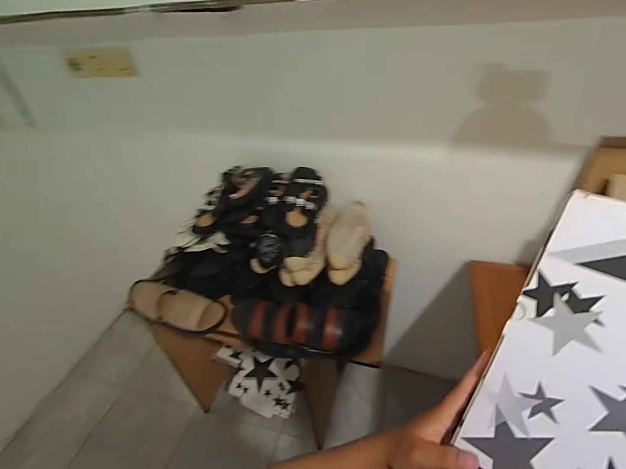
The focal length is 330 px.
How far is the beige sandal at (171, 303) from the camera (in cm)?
96.6
